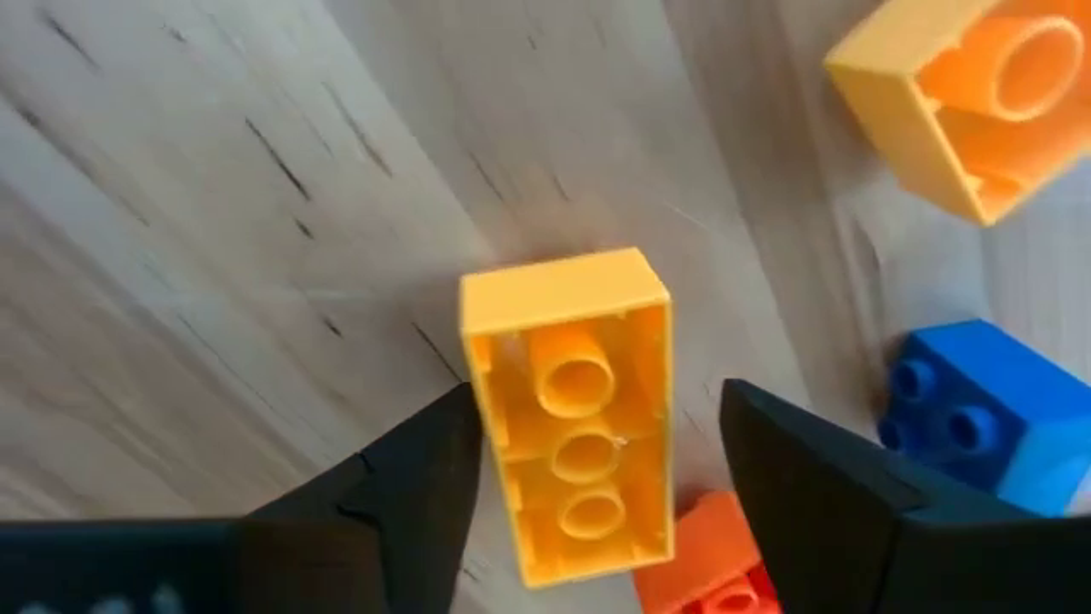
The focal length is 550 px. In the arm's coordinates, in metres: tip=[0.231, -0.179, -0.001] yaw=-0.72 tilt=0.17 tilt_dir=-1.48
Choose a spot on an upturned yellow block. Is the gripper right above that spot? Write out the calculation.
Upturned yellow block: at (571, 410)
Spot straight below the gripper: (606, 402)
Gap right in the picture ≈ -0.009 m
Gap up in the picture ≈ 0.011 m
Picture right, in the arm's axes = (cos(yaw), sin(yaw)) = (cos(-0.72), sin(-0.72)) = (0.752, -0.659)
Picture up, in the arm's axes = (-sin(yaw), cos(yaw)) = (0.659, 0.752)
Move = gap right × picture right + gap up × picture up = -0.009 × (0.752, -0.659) + 0.011 × (0.659, 0.752) = (0.000, 0.014) m
New position = tip + move = (0.231, -0.179) + (0.000, 0.014) = (0.231, -0.165) m
Length of the move = √(0.000² + 0.014²) = 0.014 m
Lined up (within 0.02 m)? 0.014 < 0.02, so yes
